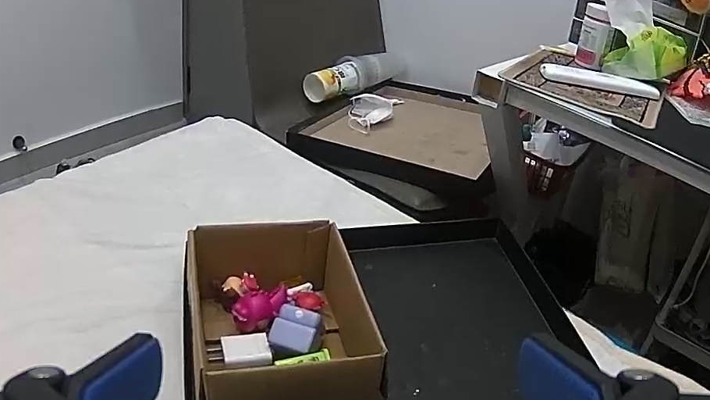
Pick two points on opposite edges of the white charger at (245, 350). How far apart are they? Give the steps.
Real size ≈ 4.5 cm
Endpoints: (223, 352), (270, 348)
Apparent size = √((270 − 223)² + (352 − 348)²) = 47 px
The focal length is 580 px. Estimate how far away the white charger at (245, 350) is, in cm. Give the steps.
Depth = focal length × real size ÷ apparent size = 580 × 4.5 ÷ 47 = 55.5 cm
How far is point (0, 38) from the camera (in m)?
1.413
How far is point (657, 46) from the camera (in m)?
0.653
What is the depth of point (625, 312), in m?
1.151
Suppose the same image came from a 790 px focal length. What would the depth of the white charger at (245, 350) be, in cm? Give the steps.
Depth = focal length × real size ÷ apparent size = 790 × 4.5 ÷ 47 = 75.6 cm
